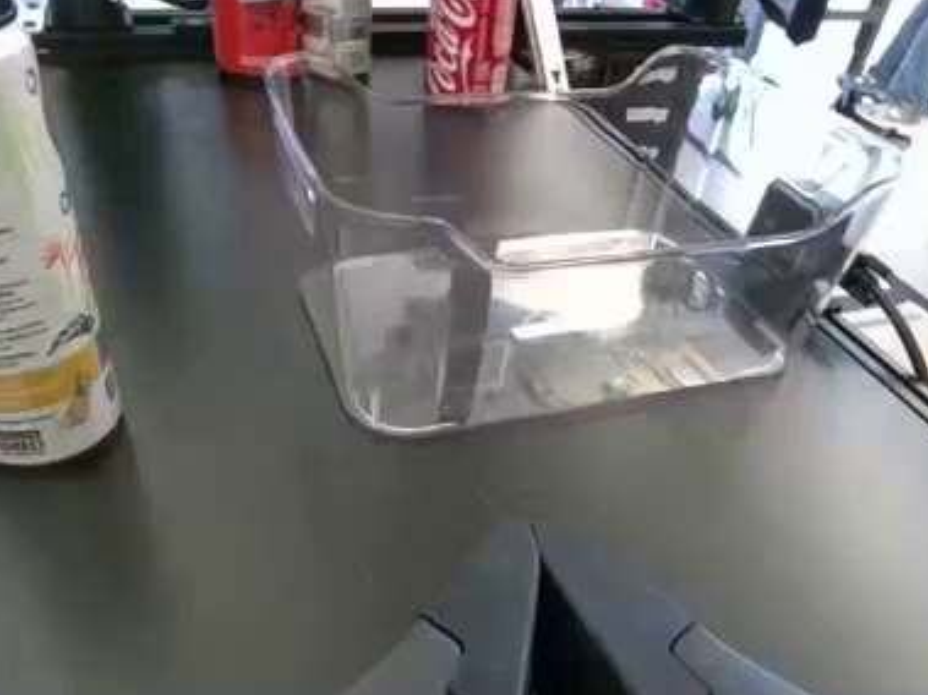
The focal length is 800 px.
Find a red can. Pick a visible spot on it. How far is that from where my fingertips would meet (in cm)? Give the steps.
Where the fingertips would meet: pixel (531, 562), depth ≈ 11.0 cm
Red can: pixel (468, 35), depth ≈ 59.2 cm
Ahead = object depth - fingertip depth = 59.2 - 11.0 = 48.2 cm
Right of the fingertips ≈ -0.2 cm
Down from the fingertips ≈ -31.0 cm
Distance = √(ahead² + right² + down²) = √(48.2² + (-0.2)² + (-31.0)²) = 57.3 cm
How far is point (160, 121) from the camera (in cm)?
53.6
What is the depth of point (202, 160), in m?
0.500
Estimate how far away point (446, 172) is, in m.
0.525
